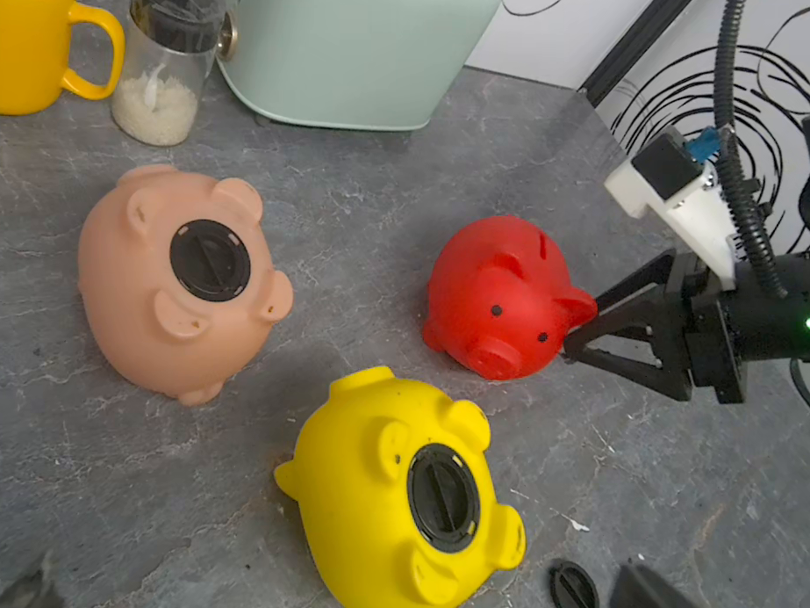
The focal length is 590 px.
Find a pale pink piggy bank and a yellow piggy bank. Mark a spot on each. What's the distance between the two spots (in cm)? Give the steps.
Pale pink piggy bank: pixel (184, 289), depth ≈ 28.9 cm
Yellow piggy bank: pixel (412, 531), depth ≈ 26.6 cm
Offset across the image ≈ 14.8 cm
Depth offset = 28.9 - 26.6 = 2.3 cm
Straight-line distance = √(offset across the image² + depth offset²) = √(14.8² + 2.3²) = 15.0 cm
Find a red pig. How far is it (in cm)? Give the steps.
Pixel: (506, 304)
Opposite edges: (445, 248), (554, 355)
Size in the image = √((554 - 445)² + (355 - 248)²) = 153 px
Physical size ≈ 10.6 cm
Distance from the camera = focal length · physical size / size in the image = 590 · 10.6 / 153 = 40.9 cm
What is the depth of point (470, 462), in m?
0.30
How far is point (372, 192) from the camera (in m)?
0.55
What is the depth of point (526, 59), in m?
0.85
